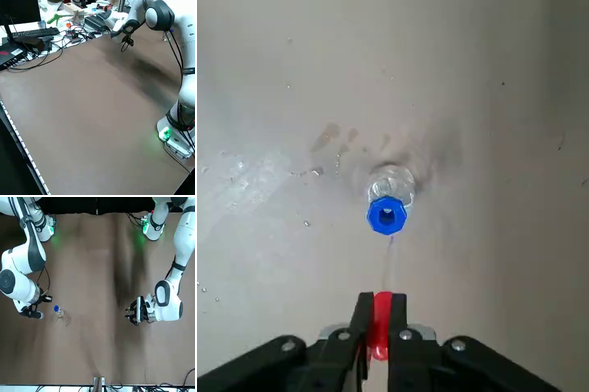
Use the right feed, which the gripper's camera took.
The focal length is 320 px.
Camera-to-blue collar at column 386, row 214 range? 29.5 centimeters.
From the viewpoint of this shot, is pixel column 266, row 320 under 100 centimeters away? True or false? True.
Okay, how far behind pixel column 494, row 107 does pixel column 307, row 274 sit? 7.6 centimeters.
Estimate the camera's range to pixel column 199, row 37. 35.0 centimeters.
